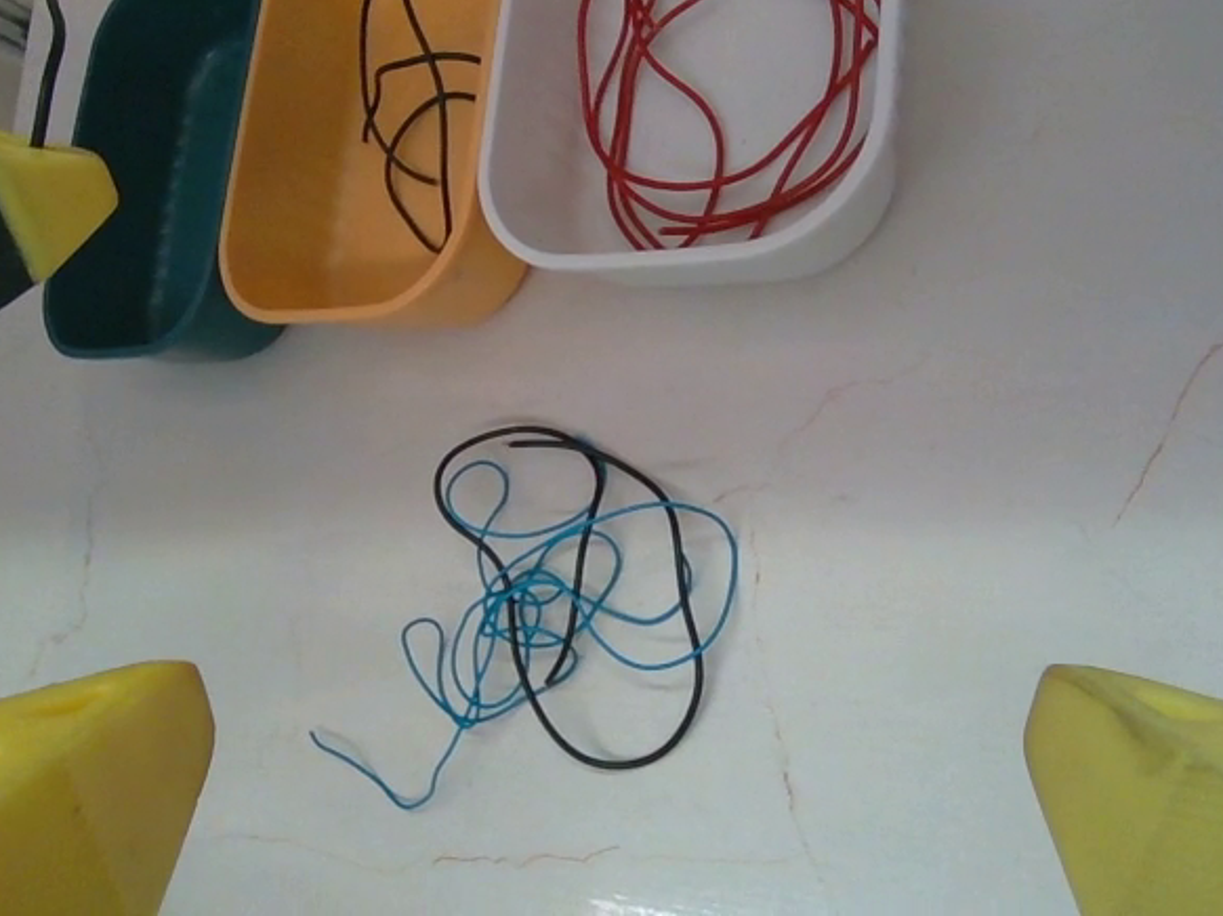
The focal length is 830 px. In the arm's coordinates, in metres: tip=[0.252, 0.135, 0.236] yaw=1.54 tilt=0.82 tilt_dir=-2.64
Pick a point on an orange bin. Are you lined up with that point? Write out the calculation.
Orange bin: at (320, 244)
Going straight down, the gripper lands at: (925, 630)
Gap right in the image ≈ -0.299 m
Gap up in the image ≈ 0.198 m
Image right, in the arm's axes = (cos(yaw), sin(yaw)) = (cos(1.54), sin(1.54)) = (0.031, 1.000)
Image up, in the arm's axes = (-sin(yaw), cos(yaw)) = (-1.000, 0.031)
Move = gap right · image right + gap up · image up = -0.299 · (0.031, 1.000) + 0.198 · (-1.000, 0.031) = (-0.207, -0.293) m
Goal = tip + move = (0.252, 0.135) + (-0.207, -0.293) = (0.045, -0.158) m
Distance to move = √((-0.207)² + (-0.293)²) = 0.359 m
Lined up (within 0.02 m)? 0.359 ≥ 0.02, so no
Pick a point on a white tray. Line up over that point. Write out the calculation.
White tray: at (759, 55)
Going straight down, the gripper lands at: (925, 630)
Gap right in the image ≈ -0.049 m
Gap up in the image ≈ 0.237 m
Image right, in the arm's axes = (cos(yaw), sin(yaw)) = (cos(1.54), sin(1.54)) = (0.031, 1.000)
Image up, in the arm's axes = (-sin(yaw), cos(yaw)) = (-1.000, 0.031)
Move = gap right · image right + gap up · image up = -0.049 · (0.031, 1.000) + 0.237 · (-1.000, 0.031) = (-0.239, -0.042) m
Goal = tip + move = (0.252, 0.135) + (-0.239, -0.042) = (0.013, 0.093) m
Distance to move = √((-0.239)² + (-0.042)²) = 0.243 m
Already lined up (within 0.02 m)? 0.243 ≥ 0.02, so no
